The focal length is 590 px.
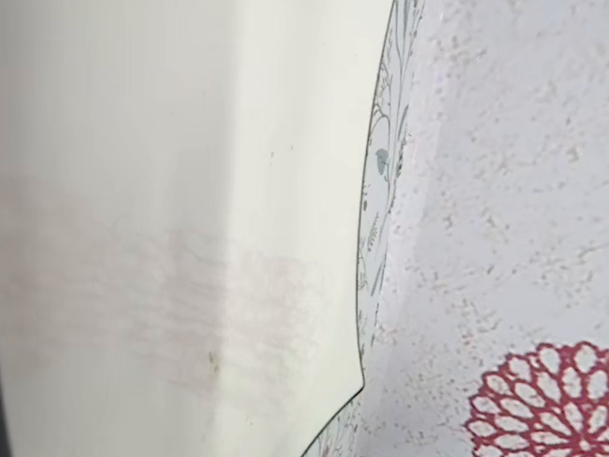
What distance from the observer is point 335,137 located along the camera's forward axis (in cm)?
24.9

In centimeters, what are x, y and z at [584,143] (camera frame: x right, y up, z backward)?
(18.1, 5.2, -45.3)

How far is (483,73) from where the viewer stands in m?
0.458

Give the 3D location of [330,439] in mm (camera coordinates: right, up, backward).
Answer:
(13, -139, -421)

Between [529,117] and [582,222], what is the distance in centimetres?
8.0

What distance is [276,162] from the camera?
19.9cm

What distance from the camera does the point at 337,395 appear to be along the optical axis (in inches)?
13.00

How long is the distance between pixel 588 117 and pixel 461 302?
0.518 ft

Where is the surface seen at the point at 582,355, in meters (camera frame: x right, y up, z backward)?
(0.202, -0.092, -0.502)

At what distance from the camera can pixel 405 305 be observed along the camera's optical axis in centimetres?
53.8

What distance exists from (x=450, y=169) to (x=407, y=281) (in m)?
0.097

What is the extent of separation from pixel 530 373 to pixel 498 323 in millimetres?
46

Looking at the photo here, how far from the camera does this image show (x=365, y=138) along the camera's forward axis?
287mm

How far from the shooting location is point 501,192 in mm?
482

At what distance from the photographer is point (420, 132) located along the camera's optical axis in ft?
1.583

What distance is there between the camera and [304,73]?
205 millimetres
